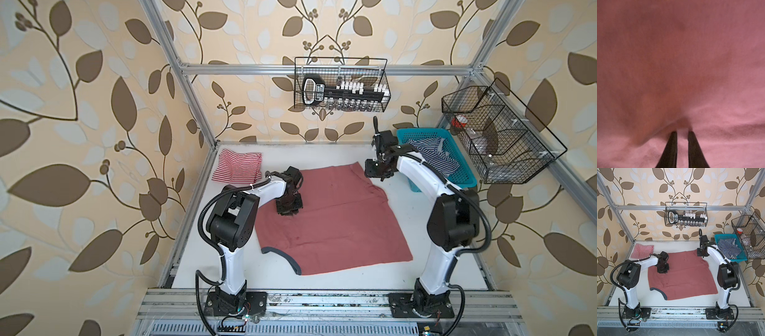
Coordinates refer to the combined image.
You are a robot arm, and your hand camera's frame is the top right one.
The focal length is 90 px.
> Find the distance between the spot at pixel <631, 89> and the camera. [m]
0.073 m
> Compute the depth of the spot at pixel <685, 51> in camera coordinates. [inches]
2.6 in
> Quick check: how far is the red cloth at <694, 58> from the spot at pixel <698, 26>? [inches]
0.8 in
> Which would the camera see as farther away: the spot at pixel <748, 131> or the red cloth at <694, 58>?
The spot at pixel <748, 131>
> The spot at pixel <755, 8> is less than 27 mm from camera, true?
No
